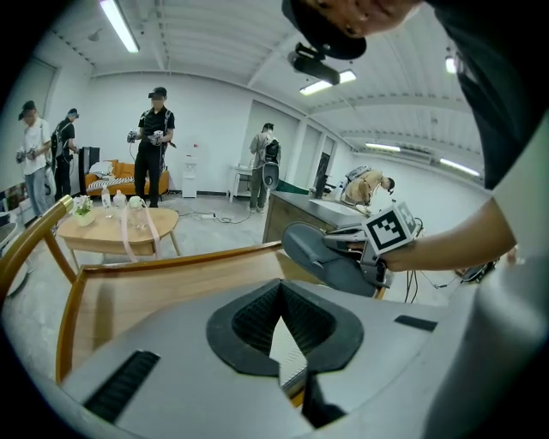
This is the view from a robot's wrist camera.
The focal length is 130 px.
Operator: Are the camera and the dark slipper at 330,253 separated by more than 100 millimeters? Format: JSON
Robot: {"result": true}
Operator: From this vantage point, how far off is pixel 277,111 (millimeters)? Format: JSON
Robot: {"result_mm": 2896}
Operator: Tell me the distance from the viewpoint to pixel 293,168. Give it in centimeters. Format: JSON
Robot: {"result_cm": 375.8}
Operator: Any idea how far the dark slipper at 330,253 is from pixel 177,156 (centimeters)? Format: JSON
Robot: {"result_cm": 325.5}
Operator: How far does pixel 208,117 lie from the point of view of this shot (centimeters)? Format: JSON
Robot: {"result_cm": 217.2}
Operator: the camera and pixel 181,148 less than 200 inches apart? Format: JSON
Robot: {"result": true}
